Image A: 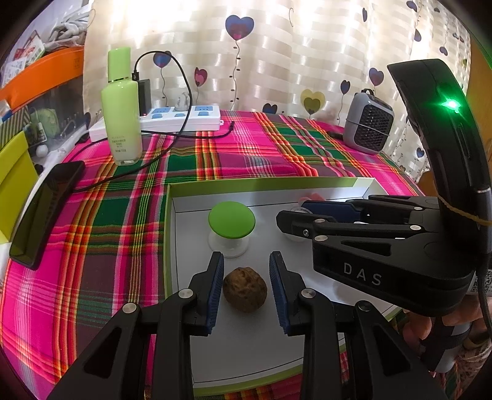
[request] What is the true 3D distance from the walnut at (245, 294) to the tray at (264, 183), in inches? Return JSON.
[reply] {"result_in": 3.8}
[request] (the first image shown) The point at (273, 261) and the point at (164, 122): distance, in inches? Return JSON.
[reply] {"result_in": 11.0}
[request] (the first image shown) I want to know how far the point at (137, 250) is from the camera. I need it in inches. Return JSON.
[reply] {"result_in": 5.4}
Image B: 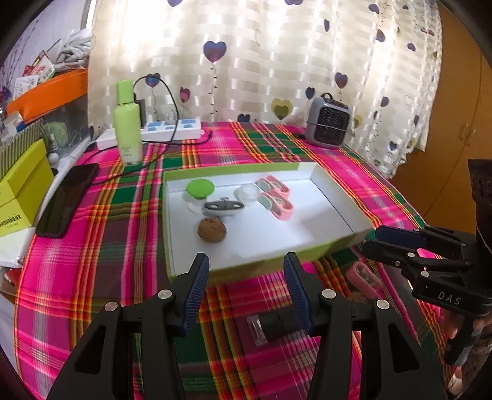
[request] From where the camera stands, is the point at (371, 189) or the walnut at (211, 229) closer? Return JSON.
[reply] {"result": "walnut at (211, 229)"}
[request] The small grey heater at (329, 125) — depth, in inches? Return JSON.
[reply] {"result_in": 16.1}
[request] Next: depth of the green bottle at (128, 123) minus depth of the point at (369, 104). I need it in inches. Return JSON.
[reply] {"result_in": -12.2}
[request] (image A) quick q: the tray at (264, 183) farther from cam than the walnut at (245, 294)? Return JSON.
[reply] {"result": true}
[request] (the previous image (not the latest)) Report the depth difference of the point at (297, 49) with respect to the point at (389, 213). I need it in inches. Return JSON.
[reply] {"result_in": 8.8}
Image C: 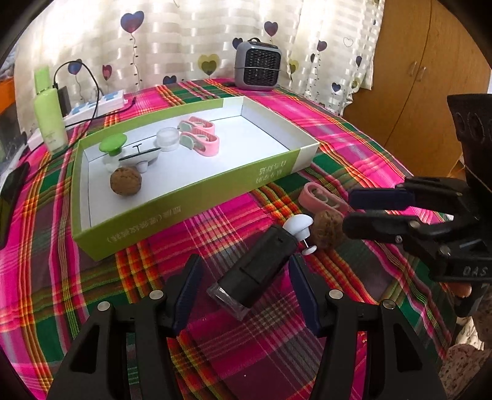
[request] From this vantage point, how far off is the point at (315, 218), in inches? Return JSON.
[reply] {"result_in": 5.6}
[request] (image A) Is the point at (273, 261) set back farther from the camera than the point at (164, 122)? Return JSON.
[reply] {"result": false}
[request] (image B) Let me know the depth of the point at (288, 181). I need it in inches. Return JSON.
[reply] {"result_in": 11.9}
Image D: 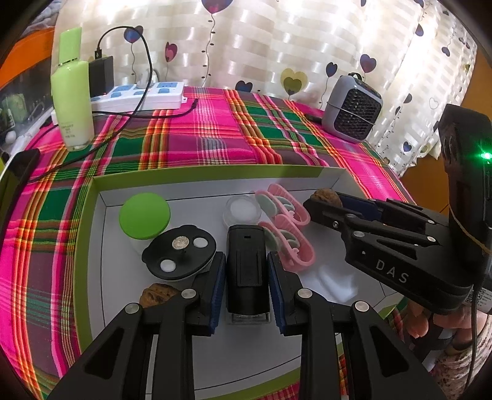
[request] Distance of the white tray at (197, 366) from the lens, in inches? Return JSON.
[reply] {"result_in": 3.2}
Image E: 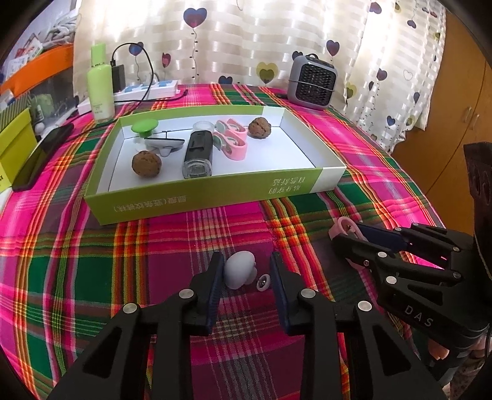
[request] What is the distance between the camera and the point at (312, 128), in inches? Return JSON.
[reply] {"result_in": 12.2}
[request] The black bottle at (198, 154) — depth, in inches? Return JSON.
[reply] {"result_in": 6.7}
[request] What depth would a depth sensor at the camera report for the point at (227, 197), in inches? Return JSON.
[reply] {"result_in": 6.0}
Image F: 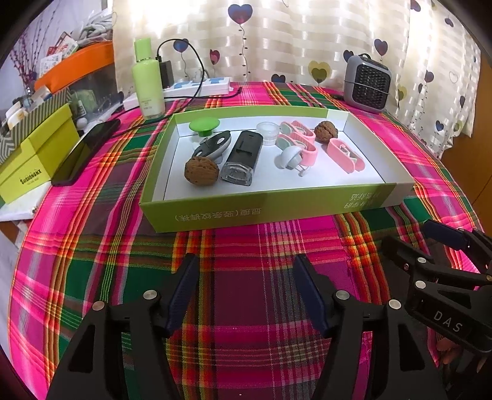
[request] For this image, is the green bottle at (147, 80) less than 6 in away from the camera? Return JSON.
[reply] {"result": false}
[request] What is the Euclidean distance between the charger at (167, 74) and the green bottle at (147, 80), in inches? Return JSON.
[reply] {"result_in": 4.7}
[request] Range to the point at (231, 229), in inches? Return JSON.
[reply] {"result_in": 5.5}
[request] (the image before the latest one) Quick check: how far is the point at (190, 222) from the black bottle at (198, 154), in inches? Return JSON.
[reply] {"result_in": 2.6}
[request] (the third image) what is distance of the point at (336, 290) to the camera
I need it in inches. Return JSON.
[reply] {"result_in": 2.9}
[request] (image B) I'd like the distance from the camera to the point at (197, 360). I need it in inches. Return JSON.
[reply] {"result_in": 4.4}
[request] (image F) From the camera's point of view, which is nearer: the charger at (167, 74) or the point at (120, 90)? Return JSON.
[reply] {"result": "charger at (167, 74)"}
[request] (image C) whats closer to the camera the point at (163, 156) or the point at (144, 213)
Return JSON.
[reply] {"result": "point at (144, 213)"}
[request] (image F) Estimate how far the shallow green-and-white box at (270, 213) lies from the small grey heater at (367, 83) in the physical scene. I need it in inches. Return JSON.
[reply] {"result_in": 15.9}
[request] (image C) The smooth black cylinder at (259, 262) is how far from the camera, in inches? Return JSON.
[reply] {"result_in": 4.3}
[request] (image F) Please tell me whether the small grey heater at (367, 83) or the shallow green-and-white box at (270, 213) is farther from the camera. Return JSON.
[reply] {"result": "small grey heater"}
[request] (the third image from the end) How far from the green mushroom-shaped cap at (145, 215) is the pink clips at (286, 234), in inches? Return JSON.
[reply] {"result_in": 3.9}
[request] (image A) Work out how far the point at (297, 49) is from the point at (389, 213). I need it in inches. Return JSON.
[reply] {"result_in": 18.1}
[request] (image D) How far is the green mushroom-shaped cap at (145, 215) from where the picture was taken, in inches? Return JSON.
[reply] {"result_in": 4.0}
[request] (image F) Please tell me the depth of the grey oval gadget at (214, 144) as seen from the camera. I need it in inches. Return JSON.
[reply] {"result_in": 6.7}
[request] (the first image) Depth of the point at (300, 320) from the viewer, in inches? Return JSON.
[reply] {"result_in": 2.5}
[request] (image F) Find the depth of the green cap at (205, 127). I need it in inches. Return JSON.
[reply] {"result_in": 7.1}
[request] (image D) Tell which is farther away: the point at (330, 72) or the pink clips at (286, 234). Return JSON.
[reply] {"result": "point at (330, 72)"}
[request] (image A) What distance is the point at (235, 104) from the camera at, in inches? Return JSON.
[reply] {"result_in": 16.3}
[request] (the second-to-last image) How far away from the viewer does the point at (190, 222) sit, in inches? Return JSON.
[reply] {"result_in": 5.7}
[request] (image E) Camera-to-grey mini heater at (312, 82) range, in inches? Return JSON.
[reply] {"result_in": 13.7}
